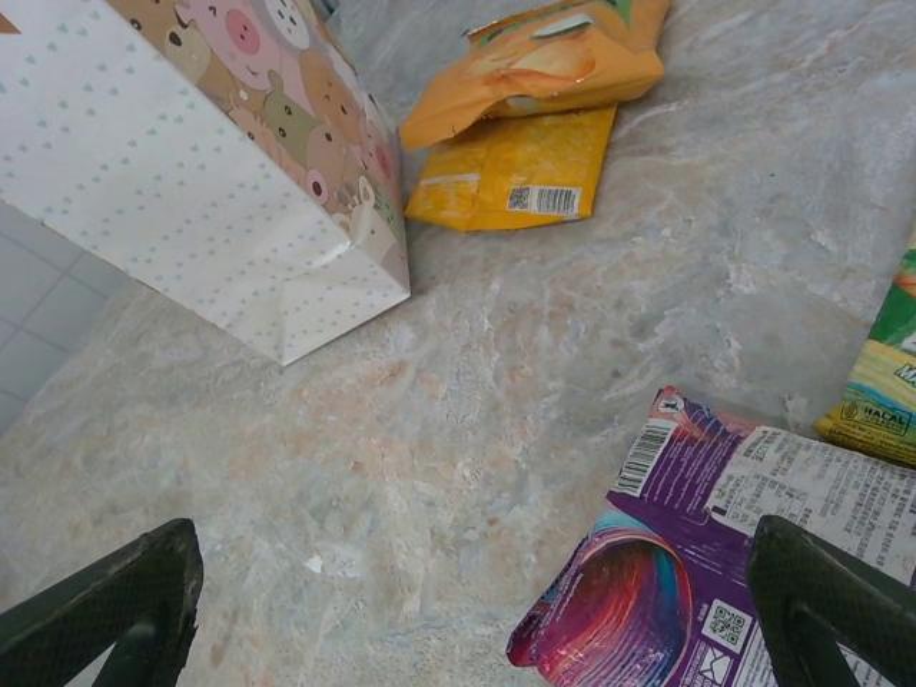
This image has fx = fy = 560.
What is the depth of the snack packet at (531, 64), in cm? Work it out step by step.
True size ≈ 14.3 cm
Edges: (427, 89), (657, 36)
Apparent size = √((657 − 427)² + (89 − 36)²) = 236 px
Depth = focal length × true size / apparent size = 560 × 14.3 / 236 = 33.9 cm
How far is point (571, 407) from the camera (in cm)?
28.0
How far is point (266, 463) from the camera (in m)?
0.35
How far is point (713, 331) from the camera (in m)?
0.27
